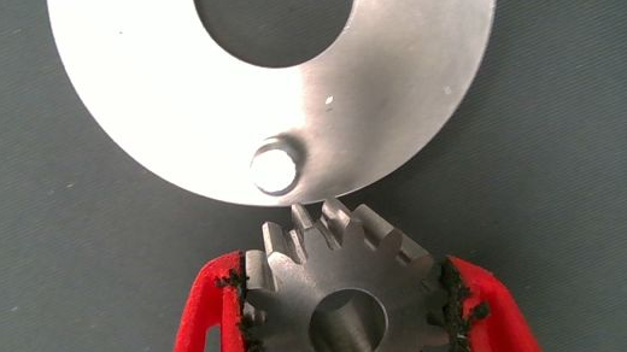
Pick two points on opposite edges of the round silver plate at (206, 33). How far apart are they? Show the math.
Actual span ≈ 13.3 cm
Edges: (54, 33), (488, 33)
Span in pixels = 488 - 54 = 434 px
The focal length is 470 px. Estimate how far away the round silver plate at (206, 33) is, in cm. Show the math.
Depth = focal length · actual span / span in pixels = 470 · 13.3 / 434 = 14.4 cm
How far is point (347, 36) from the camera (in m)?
0.14
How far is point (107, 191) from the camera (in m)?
0.15
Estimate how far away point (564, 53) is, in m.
0.15
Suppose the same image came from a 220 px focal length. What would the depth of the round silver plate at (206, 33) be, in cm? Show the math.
Depth = focal length · actual span / span in pixels = 220 · 13.3 / 434 = 6.7 cm
